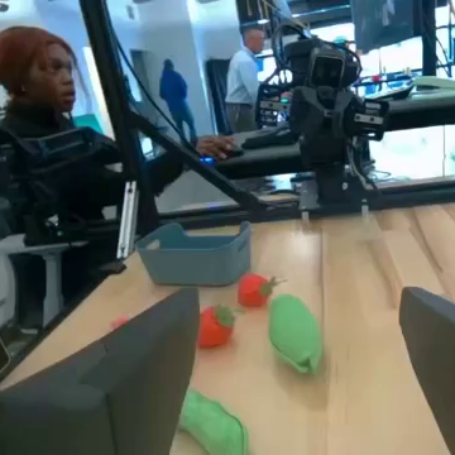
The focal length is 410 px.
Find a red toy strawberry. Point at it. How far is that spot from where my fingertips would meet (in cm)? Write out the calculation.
Where the fingertips would meet: at (305, 300), depth ~ 10.9 cm
Red toy strawberry: at (254, 290), depth ~ 48.9 cm
Ahead = object depth - fingertip depth = 48.9 - 10.9 = 38.0 cm
Right of the fingertips ~ -2.3 cm
Down from the fingertips ~ 5.2 cm
Straight-line distance = sqrt(ahead**2 + right**2 + down**2) = sqrt(38.0**2 + (-2.3)**2 + 5.2**2) = 38.4 cm
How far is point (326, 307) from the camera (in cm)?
46.4
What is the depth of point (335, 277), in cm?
52.6
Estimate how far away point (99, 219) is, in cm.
88.6
